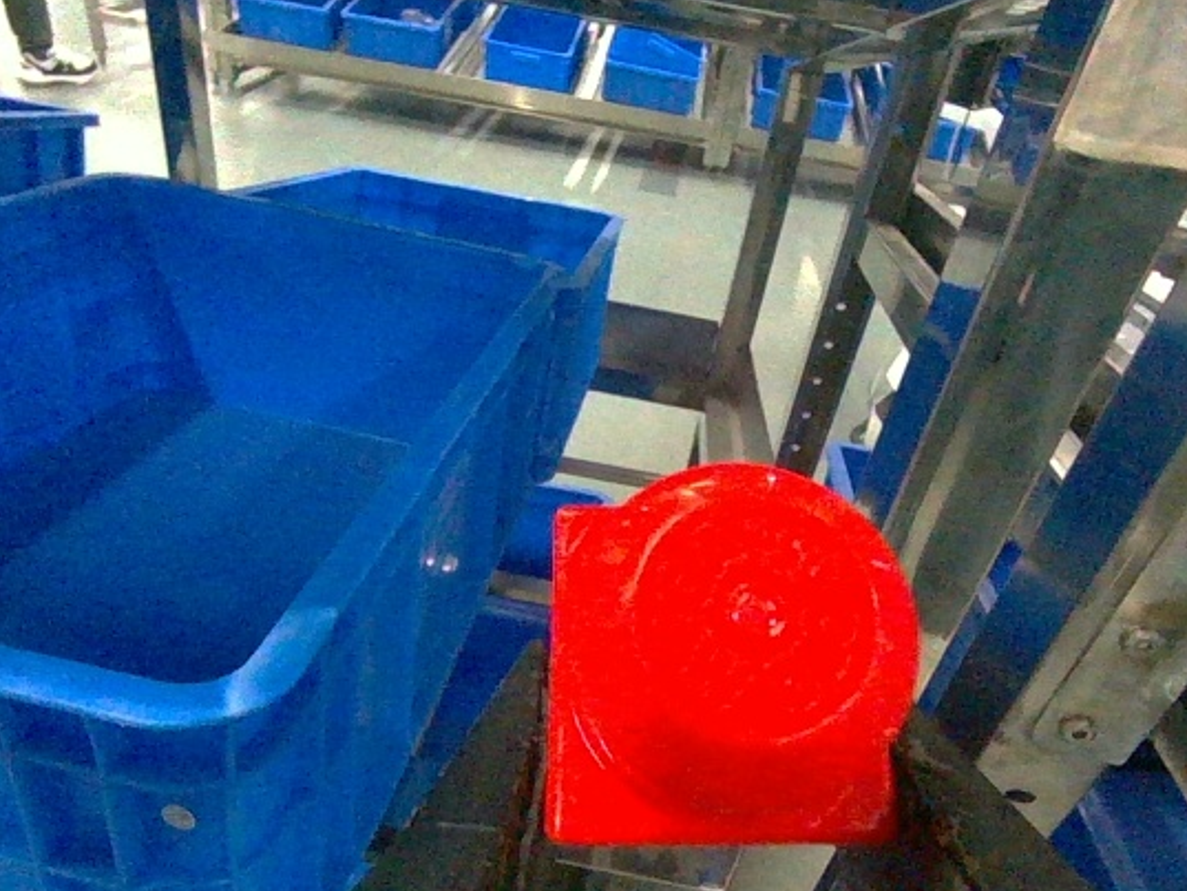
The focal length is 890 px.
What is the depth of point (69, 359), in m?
0.589
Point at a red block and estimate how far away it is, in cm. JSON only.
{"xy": [734, 659], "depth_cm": 7.0}
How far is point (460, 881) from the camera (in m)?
0.067
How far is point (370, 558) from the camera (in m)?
0.282
